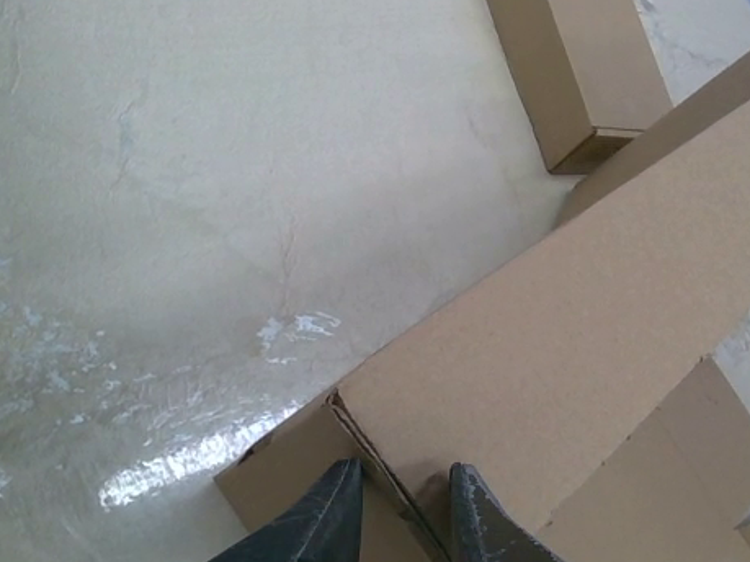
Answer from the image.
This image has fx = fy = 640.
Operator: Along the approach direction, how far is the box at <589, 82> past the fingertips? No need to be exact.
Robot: Roughly 0.35 m.
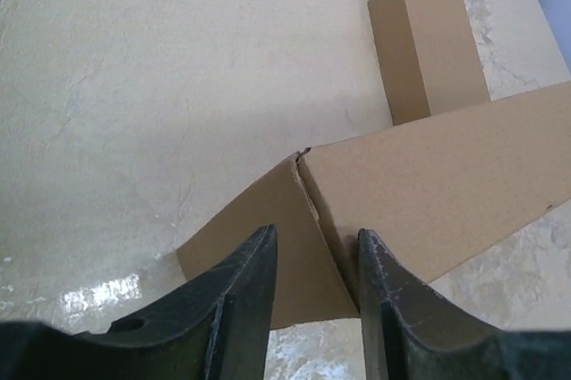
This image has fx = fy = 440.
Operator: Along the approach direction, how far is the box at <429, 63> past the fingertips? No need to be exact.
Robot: Roughly 0.27 m.
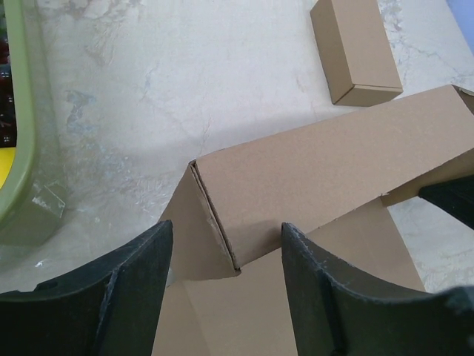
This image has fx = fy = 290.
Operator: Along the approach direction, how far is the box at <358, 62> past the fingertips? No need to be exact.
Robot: Roughly 0.32 m.
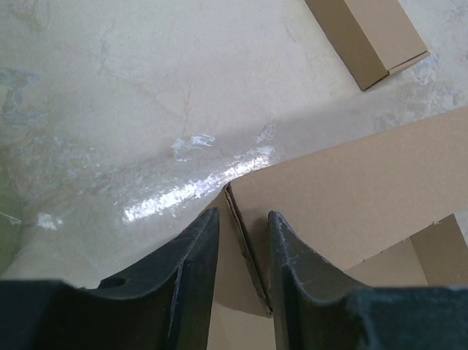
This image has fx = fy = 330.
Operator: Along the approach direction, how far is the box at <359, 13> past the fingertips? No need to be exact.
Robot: Roughly 0.32 m.
